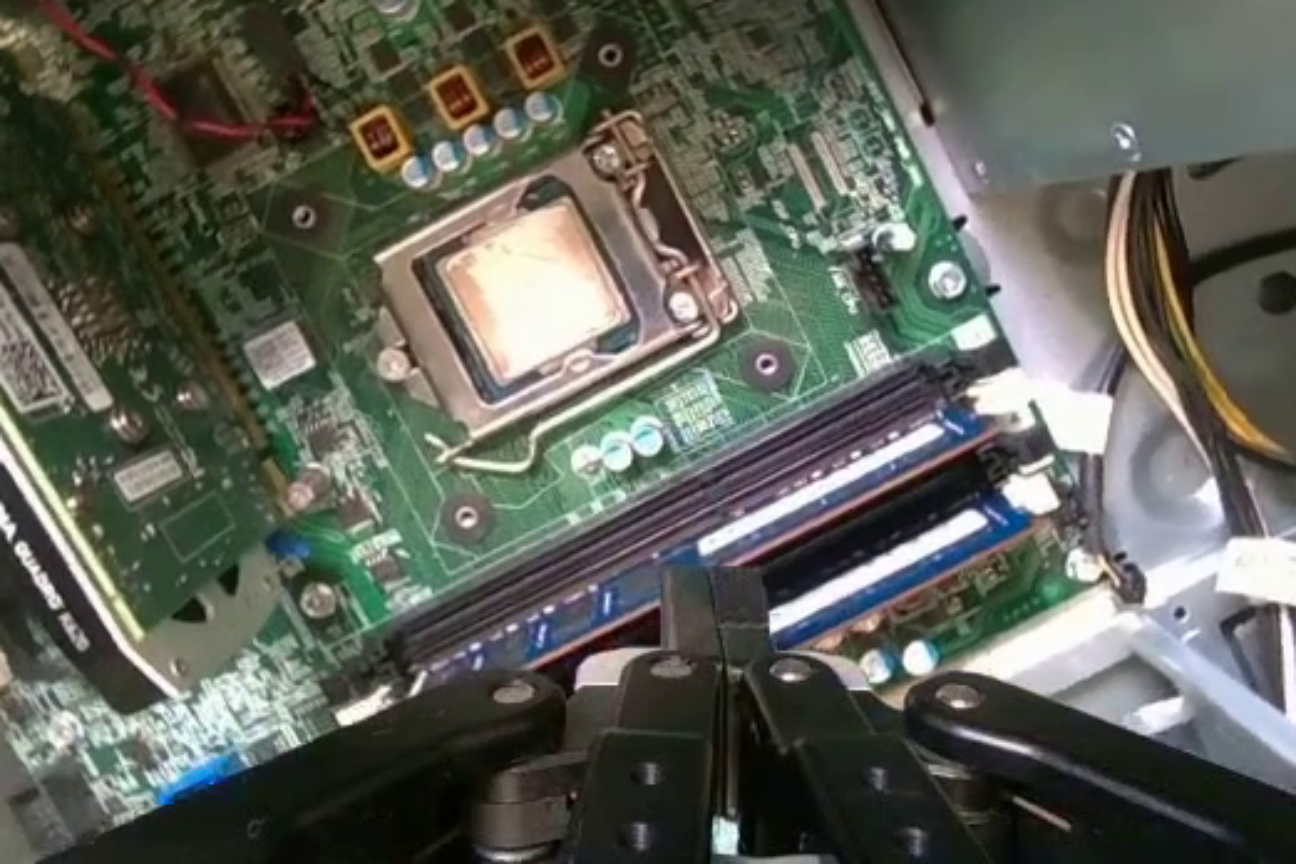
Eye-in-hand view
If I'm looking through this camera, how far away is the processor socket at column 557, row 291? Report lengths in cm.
21.0 cm
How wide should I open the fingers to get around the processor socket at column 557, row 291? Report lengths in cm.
5.0 cm
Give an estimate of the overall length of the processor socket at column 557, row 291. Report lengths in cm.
7.4 cm
